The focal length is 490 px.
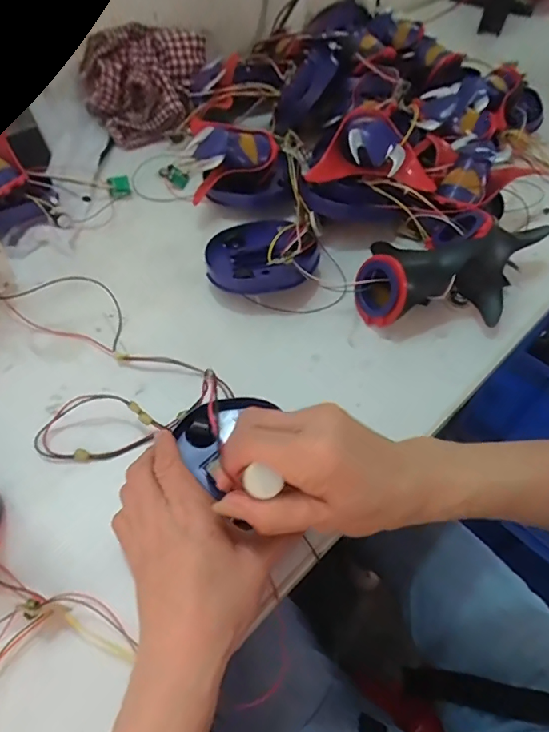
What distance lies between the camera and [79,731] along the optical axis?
0.28m

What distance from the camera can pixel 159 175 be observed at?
574 mm

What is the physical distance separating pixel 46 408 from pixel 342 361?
0.827ft

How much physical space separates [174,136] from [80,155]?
11.6cm

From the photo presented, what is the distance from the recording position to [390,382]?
421 millimetres

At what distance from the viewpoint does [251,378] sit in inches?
16.50

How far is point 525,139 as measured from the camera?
0.59 meters

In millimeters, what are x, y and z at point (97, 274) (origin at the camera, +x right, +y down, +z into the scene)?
(-177, -91, 487)

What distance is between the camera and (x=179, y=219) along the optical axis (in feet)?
1.77

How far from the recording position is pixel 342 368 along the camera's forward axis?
1.423 ft

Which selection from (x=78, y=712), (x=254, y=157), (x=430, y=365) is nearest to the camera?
(x=78, y=712)

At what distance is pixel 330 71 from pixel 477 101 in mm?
182

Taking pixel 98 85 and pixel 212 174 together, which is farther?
pixel 98 85

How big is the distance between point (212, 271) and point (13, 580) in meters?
0.29

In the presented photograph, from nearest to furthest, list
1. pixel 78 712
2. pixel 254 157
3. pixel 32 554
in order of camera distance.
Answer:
pixel 78 712
pixel 32 554
pixel 254 157

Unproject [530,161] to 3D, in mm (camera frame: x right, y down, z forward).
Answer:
(318, -254, 609)

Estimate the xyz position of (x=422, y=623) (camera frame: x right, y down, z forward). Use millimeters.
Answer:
(151, 261, 496)

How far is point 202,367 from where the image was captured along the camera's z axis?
0.42 meters

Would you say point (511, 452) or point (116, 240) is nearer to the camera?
point (511, 452)

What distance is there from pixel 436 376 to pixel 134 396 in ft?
0.85

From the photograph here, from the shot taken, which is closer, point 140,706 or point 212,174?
point 140,706

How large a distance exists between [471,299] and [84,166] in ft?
1.48

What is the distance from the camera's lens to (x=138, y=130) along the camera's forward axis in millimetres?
606
